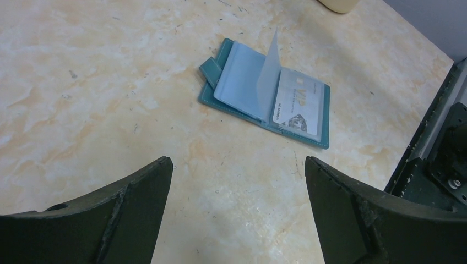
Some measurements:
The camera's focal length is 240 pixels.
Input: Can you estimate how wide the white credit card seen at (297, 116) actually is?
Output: About 2.4 in.
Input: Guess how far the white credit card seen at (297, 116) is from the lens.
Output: About 10.9 in.
